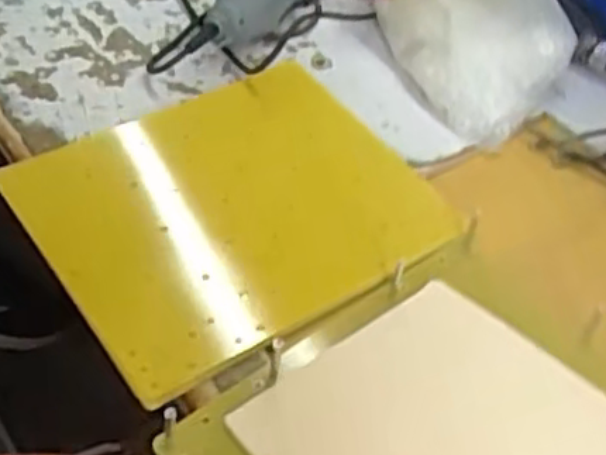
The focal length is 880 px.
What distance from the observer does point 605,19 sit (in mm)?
715

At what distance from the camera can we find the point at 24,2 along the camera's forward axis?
27.04 inches

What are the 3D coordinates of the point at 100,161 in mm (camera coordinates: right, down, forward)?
(-130, -43, 556)

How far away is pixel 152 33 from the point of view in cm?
68.4

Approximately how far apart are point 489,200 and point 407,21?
0.571ft

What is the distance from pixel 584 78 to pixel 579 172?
11.5 centimetres

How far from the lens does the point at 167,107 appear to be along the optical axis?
0.620 meters

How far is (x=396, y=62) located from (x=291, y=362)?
286 mm

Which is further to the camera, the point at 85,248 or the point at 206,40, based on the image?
the point at 206,40

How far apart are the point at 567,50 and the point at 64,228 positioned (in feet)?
1.307

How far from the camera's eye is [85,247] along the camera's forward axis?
524mm

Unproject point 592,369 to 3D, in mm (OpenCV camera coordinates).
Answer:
(166, 81, 522)

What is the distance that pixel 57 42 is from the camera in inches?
25.99

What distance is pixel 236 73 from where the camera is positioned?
2.217 feet

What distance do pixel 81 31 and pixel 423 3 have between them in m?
0.270

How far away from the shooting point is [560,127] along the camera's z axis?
67.3 centimetres

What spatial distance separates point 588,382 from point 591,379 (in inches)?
0.56

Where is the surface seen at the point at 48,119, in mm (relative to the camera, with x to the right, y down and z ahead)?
(-179, -76, 605)

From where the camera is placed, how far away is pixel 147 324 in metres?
0.491
